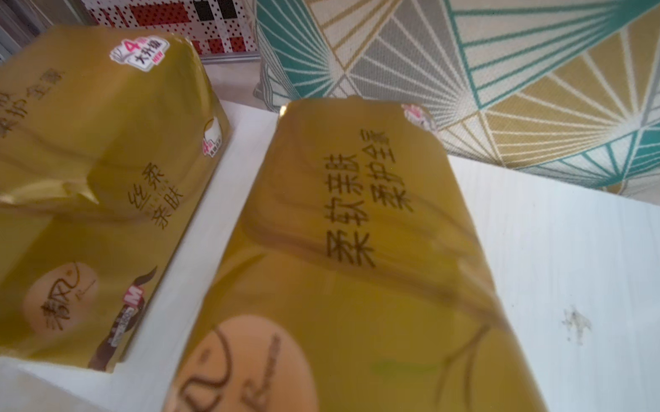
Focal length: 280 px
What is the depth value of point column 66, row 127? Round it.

0.13 meters or so.

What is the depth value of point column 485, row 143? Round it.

0.18 meters or so.

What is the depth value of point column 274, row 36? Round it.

0.20 meters or so.

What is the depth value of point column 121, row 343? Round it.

0.14 meters or so.

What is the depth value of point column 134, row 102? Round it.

0.14 meters or so.

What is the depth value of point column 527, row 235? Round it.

0.17 meters or so.

